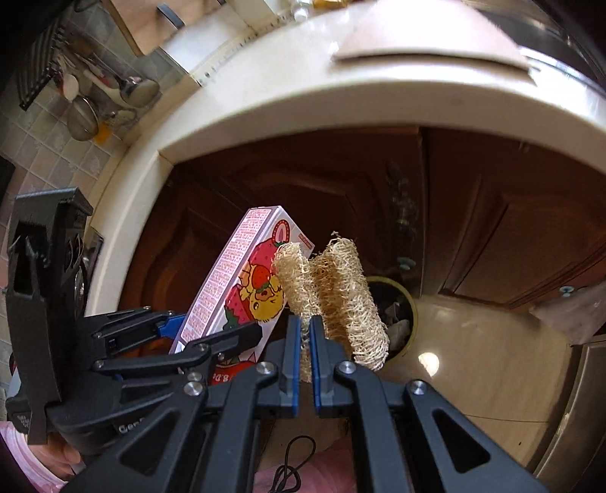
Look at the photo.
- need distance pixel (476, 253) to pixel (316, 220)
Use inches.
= 11.1
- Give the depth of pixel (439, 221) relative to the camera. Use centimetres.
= 26.3
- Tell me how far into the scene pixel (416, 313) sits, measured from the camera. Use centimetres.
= 51.6
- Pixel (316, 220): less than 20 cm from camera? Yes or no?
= No.
